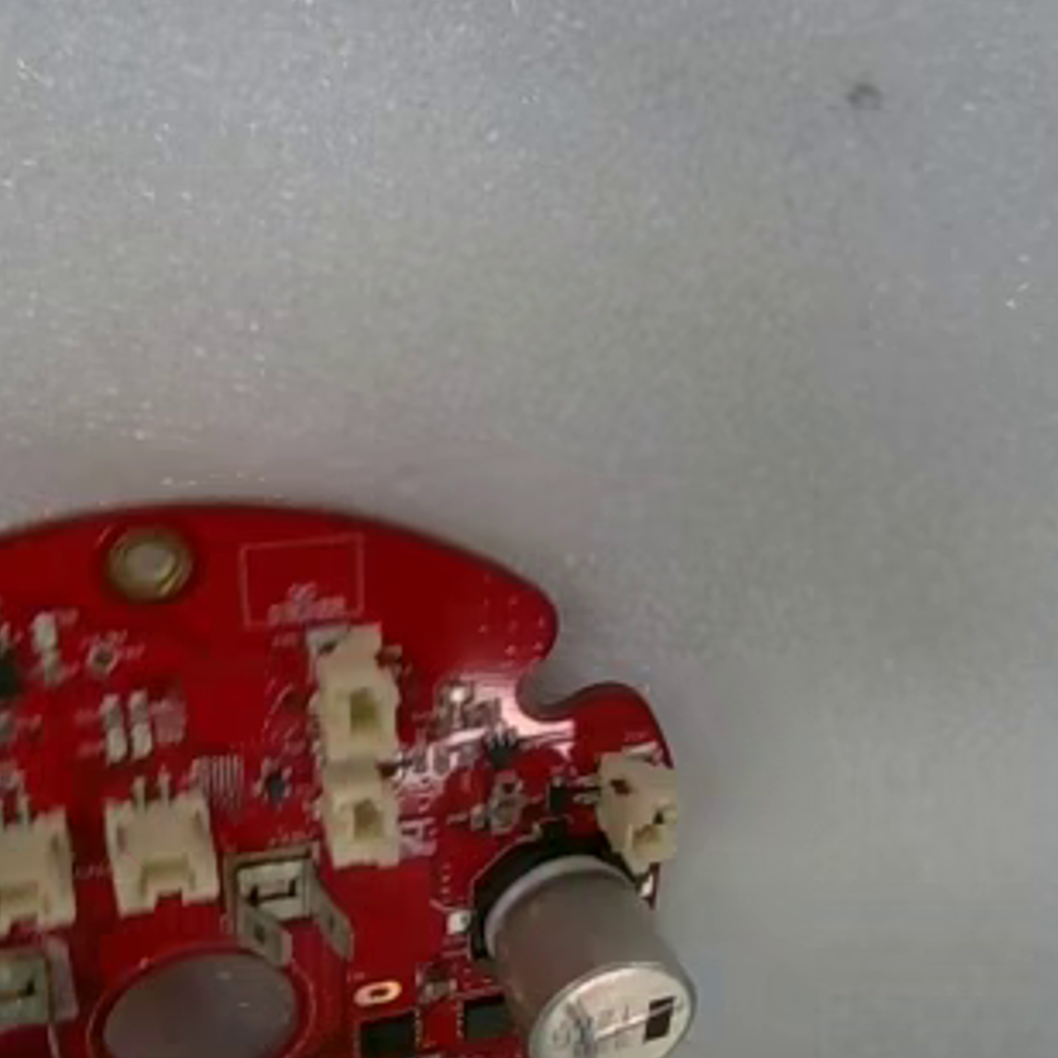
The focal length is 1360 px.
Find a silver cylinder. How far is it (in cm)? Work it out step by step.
Location: (589, 977)
Edge pixels: (509, 1009), (656, 935)
Span in pixels = √((656 - 509)² + (1009 - 935)²) = 165 px
Physical span ≈ 1.5 cm
Distance = focal length × physical span / span in pixels = 1360 × 1.5 / 165 = 12.4 cm
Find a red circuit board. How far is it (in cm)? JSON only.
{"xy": [221, 685], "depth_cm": 11.2}
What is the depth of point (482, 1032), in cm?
13.8
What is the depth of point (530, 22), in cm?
10.4
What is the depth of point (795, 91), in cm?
10.9
